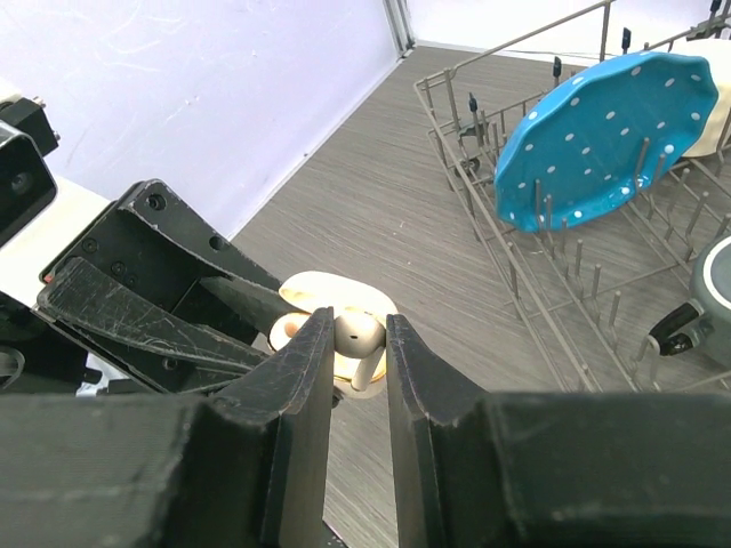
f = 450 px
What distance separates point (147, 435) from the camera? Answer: 3.2 cm
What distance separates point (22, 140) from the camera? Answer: 16.2 cm
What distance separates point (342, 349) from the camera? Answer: 14.6 cm
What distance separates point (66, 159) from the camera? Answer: 56.6 cm
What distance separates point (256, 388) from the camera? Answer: 8.4 cm
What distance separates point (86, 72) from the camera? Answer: 54.4 cm
